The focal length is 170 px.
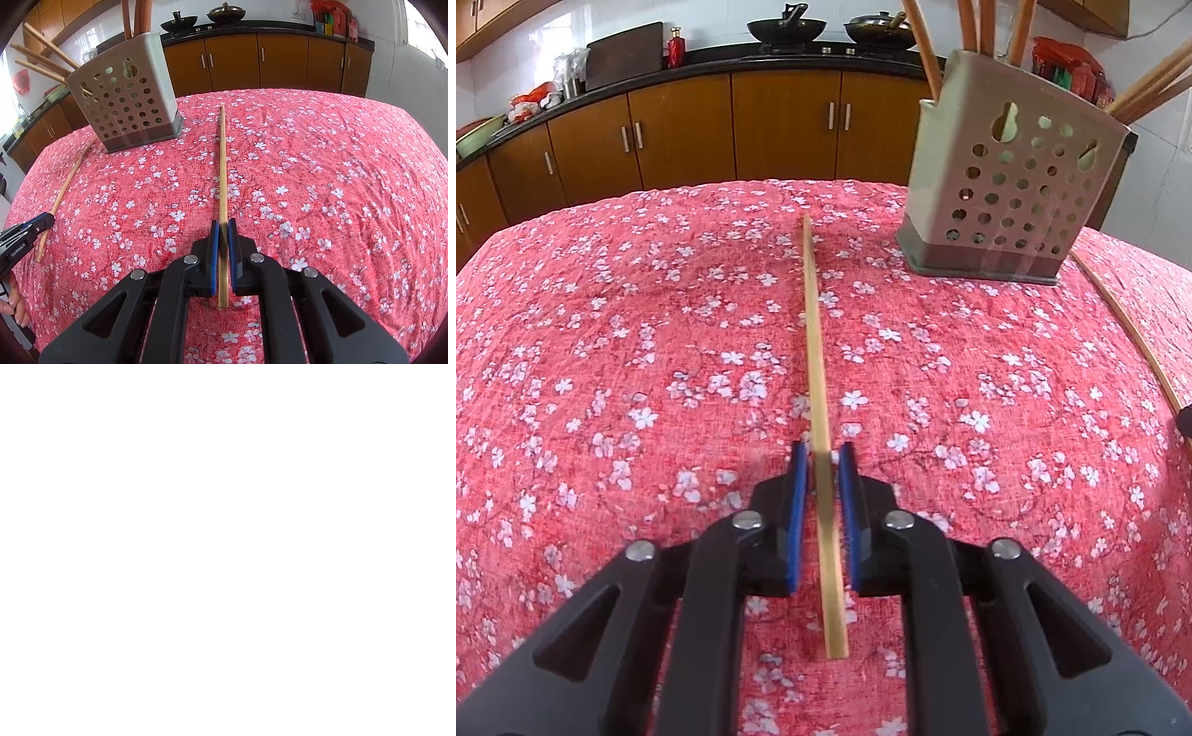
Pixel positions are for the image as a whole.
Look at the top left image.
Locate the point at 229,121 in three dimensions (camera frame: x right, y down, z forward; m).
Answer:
(0.008, -0.080, 0.219)

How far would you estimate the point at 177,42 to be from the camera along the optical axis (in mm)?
839

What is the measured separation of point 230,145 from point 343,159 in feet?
0.420

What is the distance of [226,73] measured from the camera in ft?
3.455

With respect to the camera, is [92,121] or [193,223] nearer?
[193,223]

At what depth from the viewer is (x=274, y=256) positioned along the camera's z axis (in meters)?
0.105

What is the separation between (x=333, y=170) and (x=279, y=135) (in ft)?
0.245

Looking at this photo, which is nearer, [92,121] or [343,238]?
[343,238]

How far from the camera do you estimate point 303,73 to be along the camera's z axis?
1.041 meters

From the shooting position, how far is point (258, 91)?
0.281 meters

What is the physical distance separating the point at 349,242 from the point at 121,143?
279mm

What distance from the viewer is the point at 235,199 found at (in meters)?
0.140

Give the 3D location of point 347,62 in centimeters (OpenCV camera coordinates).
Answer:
(102.5, -98.8, 88.4)

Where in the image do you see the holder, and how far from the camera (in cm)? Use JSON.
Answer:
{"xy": [125, 98], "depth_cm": 15.8}

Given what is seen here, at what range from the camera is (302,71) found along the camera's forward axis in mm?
1027

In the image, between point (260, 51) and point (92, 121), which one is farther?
point (260, 51)

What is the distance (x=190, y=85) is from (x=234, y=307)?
1.314 metres

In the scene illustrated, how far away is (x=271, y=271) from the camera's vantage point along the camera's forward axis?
61 mm
